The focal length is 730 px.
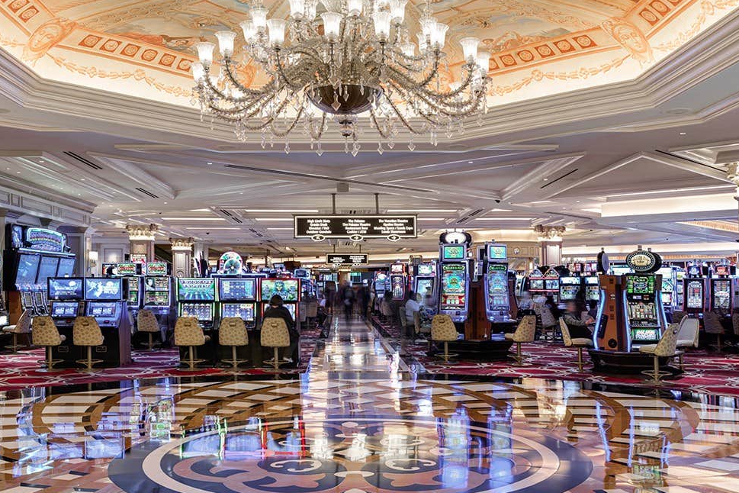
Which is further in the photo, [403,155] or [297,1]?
[403,155]

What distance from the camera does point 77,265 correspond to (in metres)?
15.6

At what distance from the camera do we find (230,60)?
4.93m

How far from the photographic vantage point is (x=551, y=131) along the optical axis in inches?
316

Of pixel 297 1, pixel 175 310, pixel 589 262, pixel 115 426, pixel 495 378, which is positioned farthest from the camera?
pixel 589 262

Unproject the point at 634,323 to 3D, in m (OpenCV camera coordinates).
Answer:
(3.32, 0.97, 9.30)

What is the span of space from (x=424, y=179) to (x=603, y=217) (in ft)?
23.0

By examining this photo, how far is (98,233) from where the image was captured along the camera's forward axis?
22912 mm

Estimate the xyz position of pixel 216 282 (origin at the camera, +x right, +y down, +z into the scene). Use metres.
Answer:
(-2.21, 0.52, 10.49)

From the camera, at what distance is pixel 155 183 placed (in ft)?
40.5

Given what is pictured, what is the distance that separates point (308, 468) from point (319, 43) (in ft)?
8.60

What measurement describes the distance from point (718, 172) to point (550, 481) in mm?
8780

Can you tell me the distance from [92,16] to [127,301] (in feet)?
20.1

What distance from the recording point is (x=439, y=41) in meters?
4.73

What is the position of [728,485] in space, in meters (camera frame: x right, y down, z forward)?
(1.94, 1.30, 4.03)

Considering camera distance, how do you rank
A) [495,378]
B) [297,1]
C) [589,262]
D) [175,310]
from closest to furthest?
[297,1]
[495,378]
[175,310]
[589,262]

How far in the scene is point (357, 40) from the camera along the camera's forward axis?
4.61 meters

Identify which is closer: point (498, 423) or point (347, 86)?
point (347, 86)

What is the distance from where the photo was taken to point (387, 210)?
1690 cm

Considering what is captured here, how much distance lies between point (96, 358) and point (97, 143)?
128 inches

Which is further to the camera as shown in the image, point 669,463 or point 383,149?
point 383,149

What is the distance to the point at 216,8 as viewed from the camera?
20.1 ft

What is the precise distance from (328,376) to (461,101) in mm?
4402
